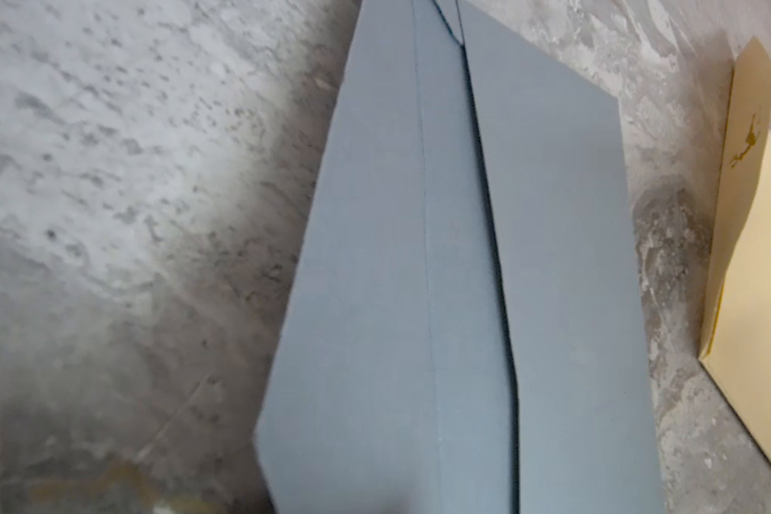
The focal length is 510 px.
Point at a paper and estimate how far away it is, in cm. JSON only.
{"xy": [746, 308], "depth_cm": 27.3}
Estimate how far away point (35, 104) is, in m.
0.08
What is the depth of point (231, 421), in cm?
9.0
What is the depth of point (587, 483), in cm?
14.7
